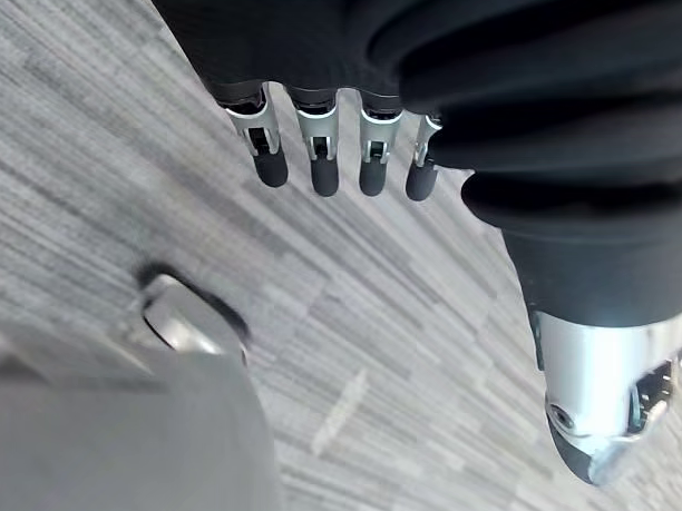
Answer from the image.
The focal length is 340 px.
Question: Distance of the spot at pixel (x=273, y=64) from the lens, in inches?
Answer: Approximately 3.3 inches

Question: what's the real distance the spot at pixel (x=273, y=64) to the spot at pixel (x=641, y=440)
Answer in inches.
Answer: Approximately 8.2 inches

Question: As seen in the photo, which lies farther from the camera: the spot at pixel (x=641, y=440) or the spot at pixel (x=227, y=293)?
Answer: The spot at pixel (x=227, y=293)

